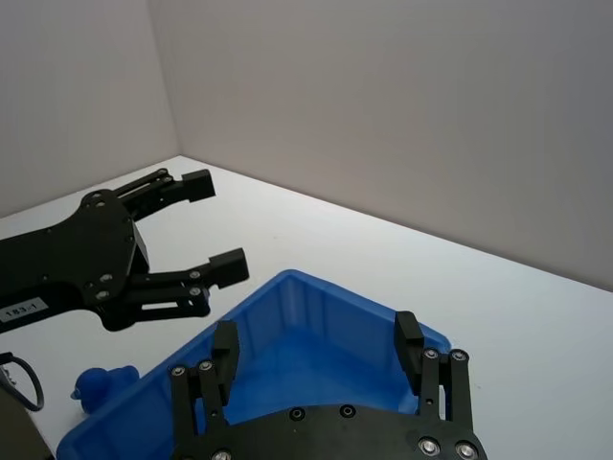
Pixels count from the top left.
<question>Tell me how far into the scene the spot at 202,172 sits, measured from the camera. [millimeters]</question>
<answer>247 mm.</answer>
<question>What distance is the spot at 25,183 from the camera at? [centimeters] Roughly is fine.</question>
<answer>Maybe 70 cm.</answer>
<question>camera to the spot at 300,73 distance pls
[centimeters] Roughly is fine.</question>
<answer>It's about 59 cm away.</answer>
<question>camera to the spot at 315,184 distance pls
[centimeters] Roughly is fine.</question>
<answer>Roughly 67 cm.</answer>
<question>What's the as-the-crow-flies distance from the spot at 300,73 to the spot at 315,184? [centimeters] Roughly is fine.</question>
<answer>roughly 19 cm</answer>
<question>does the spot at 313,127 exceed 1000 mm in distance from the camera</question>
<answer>no</answer>
